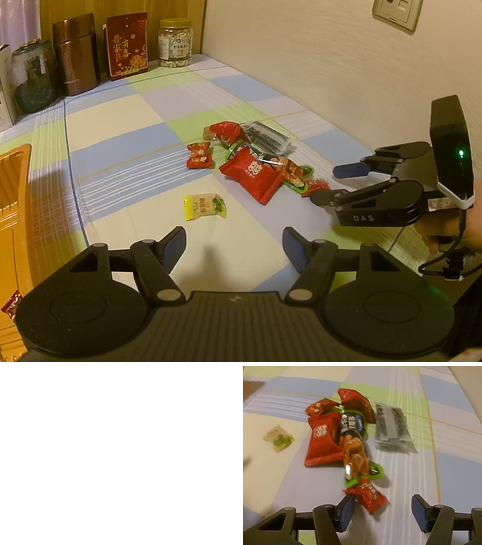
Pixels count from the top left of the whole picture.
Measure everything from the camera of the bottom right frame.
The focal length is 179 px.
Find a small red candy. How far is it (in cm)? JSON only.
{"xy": [370, 495], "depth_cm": 16.0}
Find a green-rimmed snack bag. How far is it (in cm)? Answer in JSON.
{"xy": [355, 445], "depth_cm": 18.6}
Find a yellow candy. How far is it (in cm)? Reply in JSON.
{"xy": [278, 438], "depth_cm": 19.9}
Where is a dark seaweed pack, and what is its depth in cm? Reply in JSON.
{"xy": [393, 430], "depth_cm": 22.2}
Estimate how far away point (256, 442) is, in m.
0.200
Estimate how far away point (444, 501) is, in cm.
18.6
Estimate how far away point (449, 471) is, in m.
0.218
